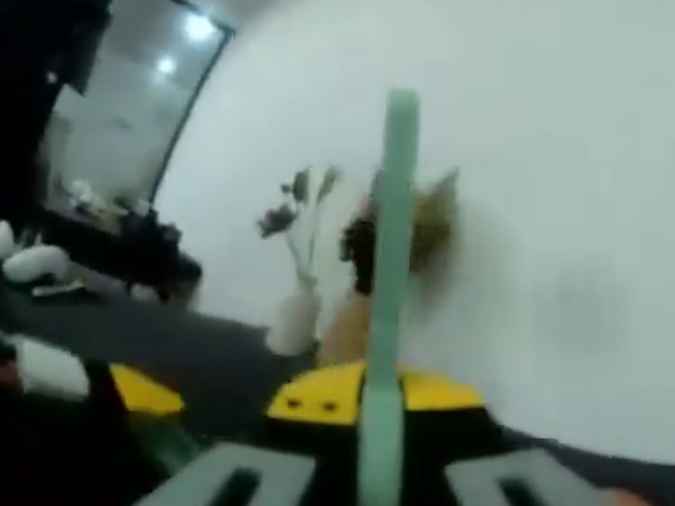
Operator: I need to know which is nearer the camera, pixel (660, 334) or pixel (396, 73).
[A] pixel (396, 73)
[B] pixel (660, 334)
Robot: B
Operator: Report the depth value at pixel (251, 302).
[A] 1.01 m
[B] 0.60 m
[C] 0.35 m
Robot: A
Operator: Looking from the camera, how much further away is pixel (205, 104) than pixel (518, 344)?
[A] 0.94 m
[B] 1.54 m
Robot: B
Operator: The green stick seen at (396, 231) — depth?
[A] 0.09 m
[B] 0.05 m
Robot: A
Operator: More than 1.8 m between the camera and pixel (229, 313)?
[A] Yes
[B] No
Robot: B
Operator: Kindly provide the distance between pixel (660, 334) and the green stick seen at (396, 231).
[A] 0.22 m
[B] 0.33 m
[C] 0.15 m
[D] 0.48 m
Robot: D
